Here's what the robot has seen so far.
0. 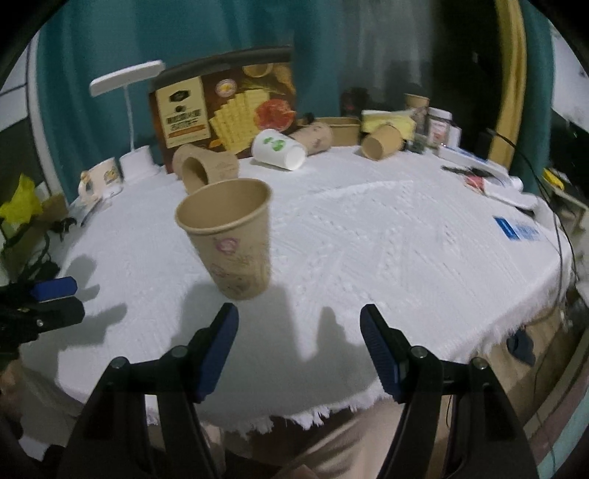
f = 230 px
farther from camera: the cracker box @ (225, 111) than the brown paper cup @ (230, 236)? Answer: Yes.
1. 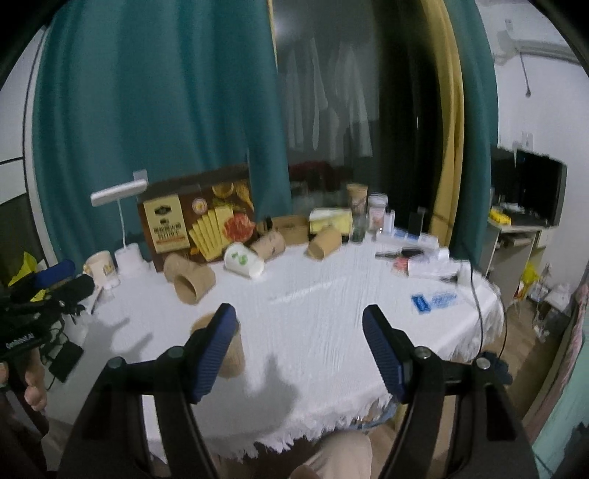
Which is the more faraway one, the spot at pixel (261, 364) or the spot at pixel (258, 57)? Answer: The spot at pixel (258, 57).
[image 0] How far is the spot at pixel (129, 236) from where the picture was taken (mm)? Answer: ~276 mm.
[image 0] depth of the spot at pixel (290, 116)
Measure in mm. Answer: ~437 mm.
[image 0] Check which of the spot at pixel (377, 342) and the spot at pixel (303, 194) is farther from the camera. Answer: The spot at pixel (303, 194).
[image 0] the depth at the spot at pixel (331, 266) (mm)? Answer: ~212 mm.
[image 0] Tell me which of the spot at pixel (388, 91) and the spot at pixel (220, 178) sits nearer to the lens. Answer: The spot at pixel (220, 178).
